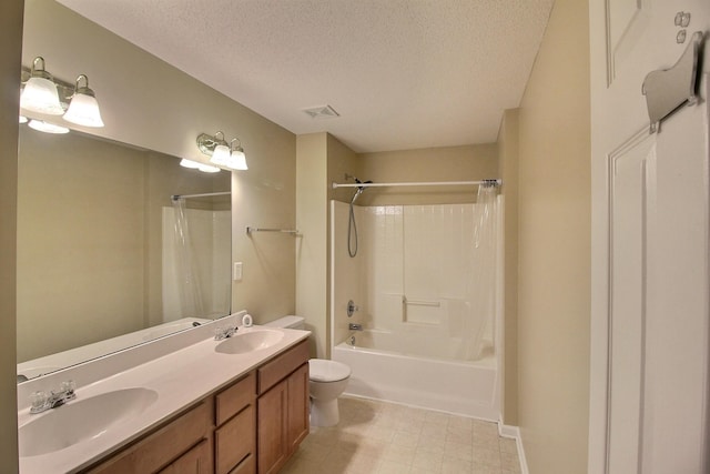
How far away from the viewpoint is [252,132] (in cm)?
241

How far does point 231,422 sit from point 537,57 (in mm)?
2488

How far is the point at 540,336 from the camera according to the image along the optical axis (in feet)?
5.02

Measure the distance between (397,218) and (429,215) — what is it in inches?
14.6

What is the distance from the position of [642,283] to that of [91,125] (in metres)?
2.00

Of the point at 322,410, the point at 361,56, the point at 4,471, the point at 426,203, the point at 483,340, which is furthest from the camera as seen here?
the point at 426,203

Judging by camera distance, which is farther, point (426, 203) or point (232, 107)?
point (426, 203)

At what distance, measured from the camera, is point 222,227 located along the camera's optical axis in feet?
7.16

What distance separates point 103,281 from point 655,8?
204cm

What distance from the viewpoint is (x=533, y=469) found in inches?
66.1

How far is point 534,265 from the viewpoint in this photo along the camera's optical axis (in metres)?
1.71

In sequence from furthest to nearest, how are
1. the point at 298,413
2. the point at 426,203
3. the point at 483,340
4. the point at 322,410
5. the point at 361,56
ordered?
the point at 426,203 → the point at 483,340 → the point at 322,410 → the point at 298,413 → the point at 361,56

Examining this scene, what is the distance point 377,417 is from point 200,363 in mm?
1632

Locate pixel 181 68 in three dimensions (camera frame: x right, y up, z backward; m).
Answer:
(-1.07, 1.04, -1.83)

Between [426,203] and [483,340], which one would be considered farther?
[426,203]

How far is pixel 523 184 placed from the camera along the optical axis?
2.08 metres

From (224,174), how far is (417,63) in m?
1.51

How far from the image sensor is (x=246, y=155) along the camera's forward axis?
2355 millimetres

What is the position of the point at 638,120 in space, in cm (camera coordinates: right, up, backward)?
(47, 19, -49)

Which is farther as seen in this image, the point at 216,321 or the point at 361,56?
the point at 216,321

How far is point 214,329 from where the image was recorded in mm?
2035

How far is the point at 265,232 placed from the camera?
2574 mm

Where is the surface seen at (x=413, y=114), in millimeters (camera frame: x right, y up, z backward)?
(487, 1020, -2480)
